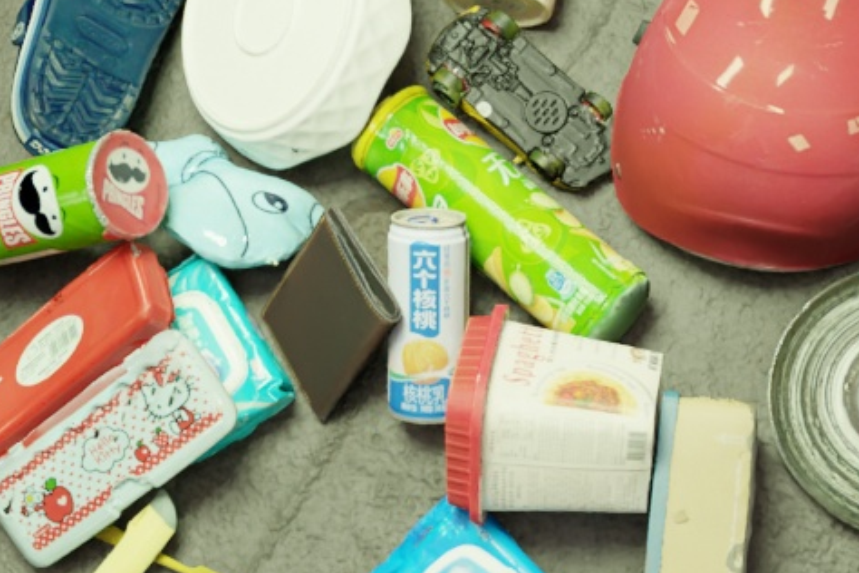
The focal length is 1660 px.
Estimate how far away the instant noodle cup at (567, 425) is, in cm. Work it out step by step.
Opposite edges: (446, 409), (657, 409)
Physical size across the line of sight ≈ 13.2 cm
Size in the image = 657 − 446 = 211 px
Distance from the camera = focal length × physical size / size in the image = 1660 × 13.2 / 211 = 103.8 cm
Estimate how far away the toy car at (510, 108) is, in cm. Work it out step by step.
Opposite edges: (434, 39), (611, 169)
Physical size across the line of sight ≈ 15.1 cm
Size in the image = √((611 − 434)² + (169 − 39)²) = 220 px
Distance from the camera = focal length × physical size / size in the image = 1660 × 15.1 / 220 = 113.9 cm
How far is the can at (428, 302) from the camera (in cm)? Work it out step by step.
Opposite edges: (428, 207), (428, 424)
Physical size across the line of sight ≈ 14.2 cm
Size in the image = 424 − 207 = 217 px
Distance from the camera = focal length × physical size / size in the image = 1660 × 14.2 / 217 = 108.6 cm
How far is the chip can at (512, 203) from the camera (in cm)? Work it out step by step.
Opposite edges: (373, 111), (627, 327)
Physical size across the line of sight ≈ 22.4 cm
Size in the image = √((627 − 373)² + (327 − 111)²) = 333 px
Distance from the camera = focal length × physical size / size in the image = 1660 × 22.4 / 333 = 111.7 cm
